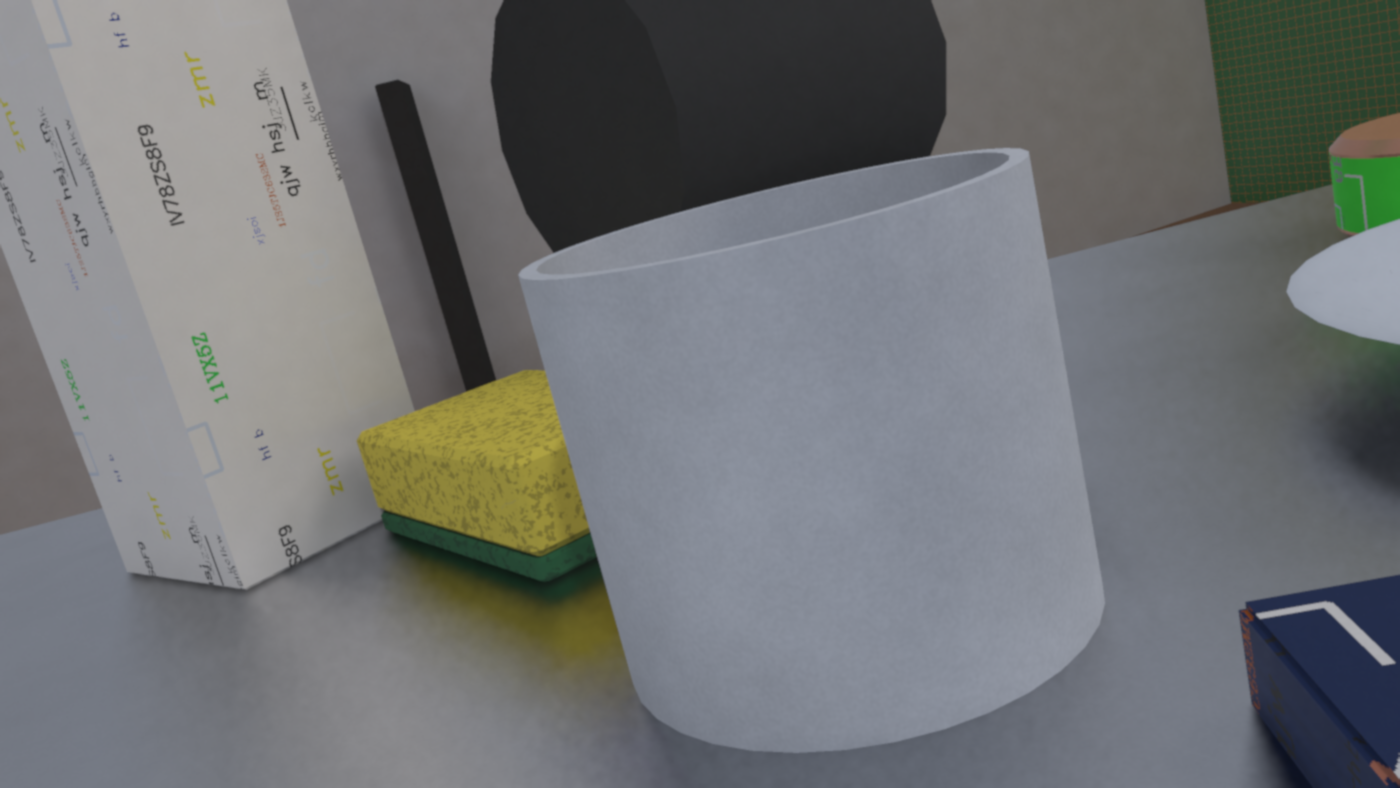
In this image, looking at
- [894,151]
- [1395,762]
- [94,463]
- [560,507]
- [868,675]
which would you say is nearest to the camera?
[1395,762]

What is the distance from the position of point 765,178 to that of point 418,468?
134 millimetres

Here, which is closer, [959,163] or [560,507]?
[959,163]

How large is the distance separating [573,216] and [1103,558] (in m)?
0.221

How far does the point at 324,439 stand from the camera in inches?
13.12

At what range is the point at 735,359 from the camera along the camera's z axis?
15.6cm

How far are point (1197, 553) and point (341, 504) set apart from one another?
235mm

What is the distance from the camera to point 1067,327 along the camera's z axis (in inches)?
14.69

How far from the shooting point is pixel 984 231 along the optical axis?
16.1cm

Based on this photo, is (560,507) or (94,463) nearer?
(560,507)

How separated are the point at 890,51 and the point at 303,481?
0.221m

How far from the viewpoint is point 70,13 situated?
28.3cm

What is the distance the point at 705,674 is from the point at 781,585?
0.022m

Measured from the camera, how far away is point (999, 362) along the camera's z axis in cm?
16.4

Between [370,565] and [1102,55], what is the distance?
150.58 inches

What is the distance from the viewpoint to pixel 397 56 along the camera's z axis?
2.859m

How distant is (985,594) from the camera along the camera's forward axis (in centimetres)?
16.7

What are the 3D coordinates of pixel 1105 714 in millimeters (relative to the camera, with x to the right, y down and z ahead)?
(58, 45, 163)

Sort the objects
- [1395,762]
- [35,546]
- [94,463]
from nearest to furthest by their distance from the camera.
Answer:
[1395,762] < [94,463] < [35,546]

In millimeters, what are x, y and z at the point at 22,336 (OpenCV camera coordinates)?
(-1548, -131, 2622)

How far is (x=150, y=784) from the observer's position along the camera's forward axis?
0.214m

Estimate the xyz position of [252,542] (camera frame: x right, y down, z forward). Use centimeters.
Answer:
(-12.3, 4.1, 31.5)

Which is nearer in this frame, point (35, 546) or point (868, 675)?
point (868, 675)
